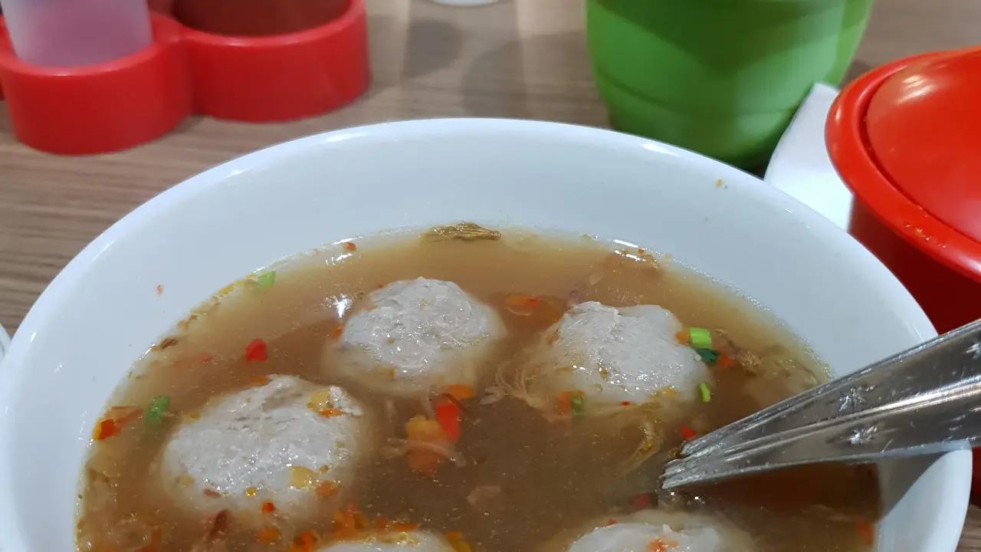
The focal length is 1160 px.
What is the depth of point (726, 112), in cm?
28.5
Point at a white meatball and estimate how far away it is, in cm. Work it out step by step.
Location: (268, 449)
Endpoints: (160, 472), (370, 425)
Size in the image = sqrt((370 - 160)**2 + (472 - 425)**2) = 215 px
True size ~ 3.8 cm
Distance from the camera = focal length * true size / size in the image = 1160 * 3.8 / 215 = 20.5 cm
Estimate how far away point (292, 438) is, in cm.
20.6
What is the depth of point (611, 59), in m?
0.294
